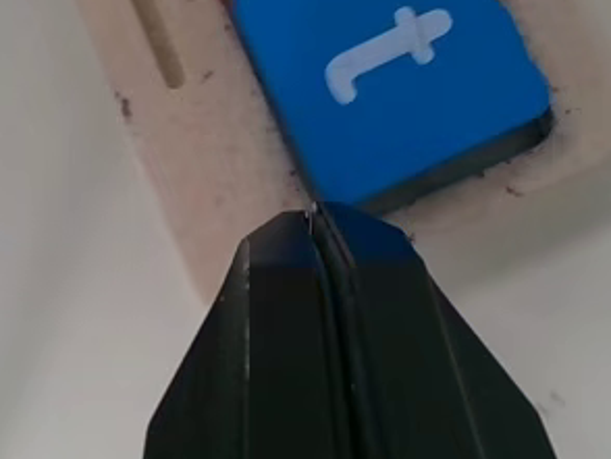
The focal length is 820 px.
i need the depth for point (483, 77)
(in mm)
Roughly 101 mm.
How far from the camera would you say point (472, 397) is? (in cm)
Roughly 6.6 cm.
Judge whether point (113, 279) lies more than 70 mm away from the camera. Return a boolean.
True
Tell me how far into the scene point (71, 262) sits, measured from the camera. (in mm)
Roughly 125 mm.
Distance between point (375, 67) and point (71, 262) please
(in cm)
Roughly 5.6 cm.
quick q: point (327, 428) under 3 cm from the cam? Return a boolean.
False
